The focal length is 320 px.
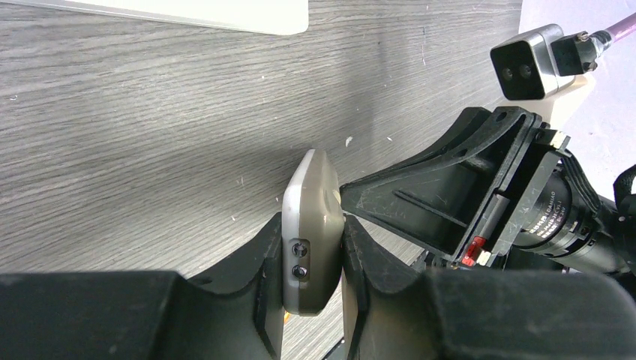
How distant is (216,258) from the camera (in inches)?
7.48

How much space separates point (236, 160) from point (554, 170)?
0.195m

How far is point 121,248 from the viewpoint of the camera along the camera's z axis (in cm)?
15.0

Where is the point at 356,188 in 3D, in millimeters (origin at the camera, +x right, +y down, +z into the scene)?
(24, 5, 202)

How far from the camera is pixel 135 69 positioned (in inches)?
5.56

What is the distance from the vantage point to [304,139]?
0.227 metres

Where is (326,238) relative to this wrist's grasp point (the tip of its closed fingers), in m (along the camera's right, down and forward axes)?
(0.006, 0.001, -0.041)

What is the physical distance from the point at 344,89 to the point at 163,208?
0.156 meters

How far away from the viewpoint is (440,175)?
201 millimetres

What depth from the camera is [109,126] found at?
138mm

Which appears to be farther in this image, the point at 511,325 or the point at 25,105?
the point at 25,105

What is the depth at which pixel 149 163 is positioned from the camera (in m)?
0.153

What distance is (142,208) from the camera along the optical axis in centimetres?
15.4

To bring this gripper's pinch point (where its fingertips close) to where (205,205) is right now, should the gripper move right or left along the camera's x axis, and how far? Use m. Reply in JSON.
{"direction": "left", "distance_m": 0.059}

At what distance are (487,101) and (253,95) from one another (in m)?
0.457

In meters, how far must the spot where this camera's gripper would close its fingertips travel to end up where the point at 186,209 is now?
0.070

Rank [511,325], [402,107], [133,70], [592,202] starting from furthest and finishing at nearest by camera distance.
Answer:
1. [402,107]
2. [592,202]
3. [133,70]
4. [511,325]

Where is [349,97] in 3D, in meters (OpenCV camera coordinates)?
(0.024, -0.065, 0.255)

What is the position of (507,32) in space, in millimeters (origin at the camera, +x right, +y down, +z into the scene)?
(313, -245, 530)

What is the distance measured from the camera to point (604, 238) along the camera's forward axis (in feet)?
0.687

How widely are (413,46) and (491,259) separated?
0.214 metres

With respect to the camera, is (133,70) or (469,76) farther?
(469,76)

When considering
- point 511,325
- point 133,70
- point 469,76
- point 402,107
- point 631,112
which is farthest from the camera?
point 631,112

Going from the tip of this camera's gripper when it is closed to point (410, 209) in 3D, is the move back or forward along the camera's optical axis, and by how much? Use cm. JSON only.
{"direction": "forward", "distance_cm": 5.5}

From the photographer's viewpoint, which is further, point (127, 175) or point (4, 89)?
point (127, 175)

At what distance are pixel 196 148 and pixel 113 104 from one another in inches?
1.68
